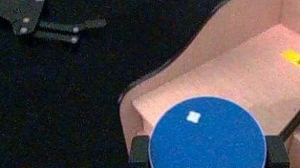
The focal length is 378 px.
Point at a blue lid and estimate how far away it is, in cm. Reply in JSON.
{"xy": [207, 148], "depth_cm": 15.0}
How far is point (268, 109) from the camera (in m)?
0.288
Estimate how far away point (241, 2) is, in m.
0.324
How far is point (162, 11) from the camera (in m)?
0.555
